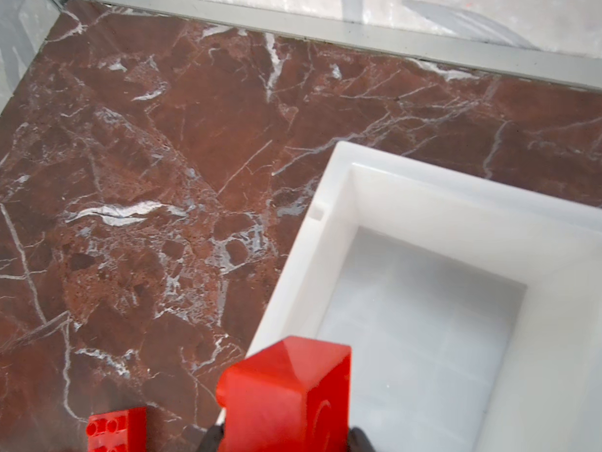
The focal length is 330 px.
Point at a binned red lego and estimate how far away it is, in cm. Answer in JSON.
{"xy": [284, 390], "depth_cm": 6.5}
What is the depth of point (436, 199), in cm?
14.9
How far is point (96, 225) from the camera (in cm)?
29.0
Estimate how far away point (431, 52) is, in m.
0.257
